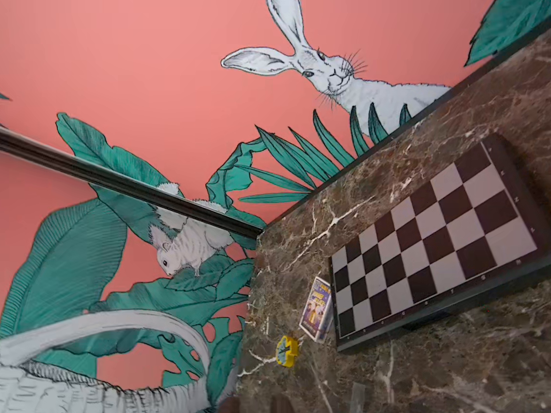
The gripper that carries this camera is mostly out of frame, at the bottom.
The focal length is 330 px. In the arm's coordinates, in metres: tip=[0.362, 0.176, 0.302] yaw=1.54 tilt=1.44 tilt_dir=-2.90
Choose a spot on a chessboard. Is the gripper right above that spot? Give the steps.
Chessboard: at (462, 244)
Going straight down, the gripper lands: right of the picture
Offset right in the picture ≈ -0.035 m
Offset up in the picture ≈ 0.192 m
Picture right, in the arm's axes = (cos(yaw), sin(yaw)) = (cos(1.54), sin(1.54)) = (0.031, 1.000)
Picture up, in the arm's axes = (-sin(yaw), cos(yaw)) = (-1.000, 0.031)
Move = offset right × picture right + offset up × picture up = -0.035 × (0.031, 1.000) + 0.192 × (-1.000, 0.031) = (-0.193, -0.029) m
Goal = tip + move = (0.362, 0.176) + (-0.193, -0.029) = (0.169, 0.147) m
Distance to move = √((-0.193)² + (-0.029)²) = 0.195 m
Lined up (within 0.02 m)? 0.195 ≥ 0.02, so no
